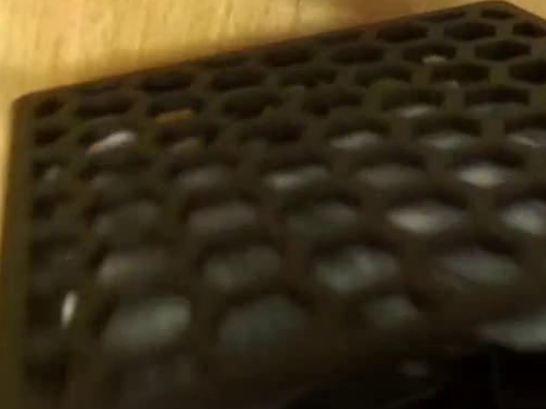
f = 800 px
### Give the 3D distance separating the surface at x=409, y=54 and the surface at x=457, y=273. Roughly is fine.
~4 inches

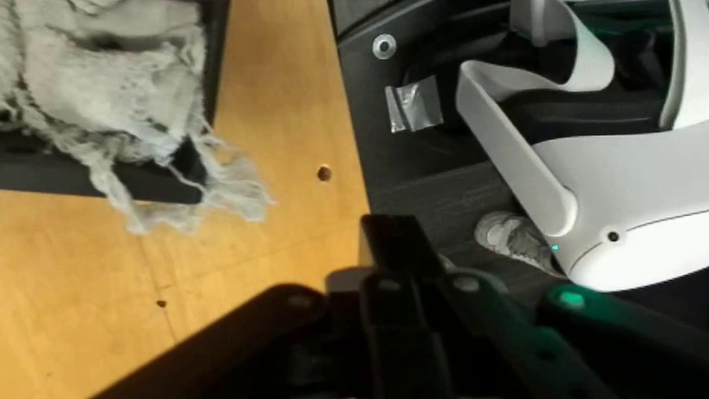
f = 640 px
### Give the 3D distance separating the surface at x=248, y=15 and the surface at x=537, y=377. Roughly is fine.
~12 inches

